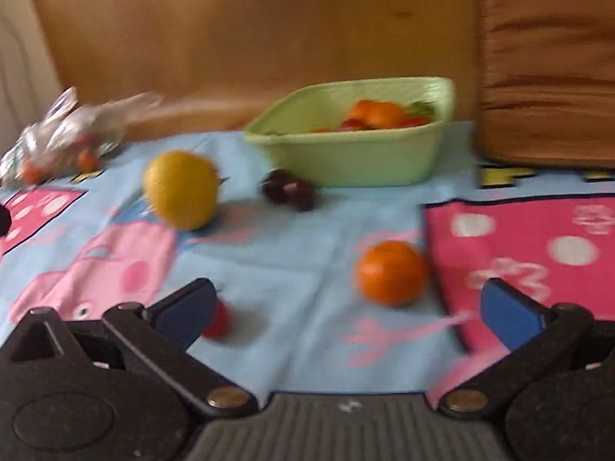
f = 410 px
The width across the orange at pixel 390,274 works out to 3.8 centimeters.
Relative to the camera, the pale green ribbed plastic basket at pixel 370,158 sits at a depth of 30.7 centimeters.
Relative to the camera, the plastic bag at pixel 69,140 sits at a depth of 47.8 centimeters.
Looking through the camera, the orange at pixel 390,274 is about 20.4 centimeters away.
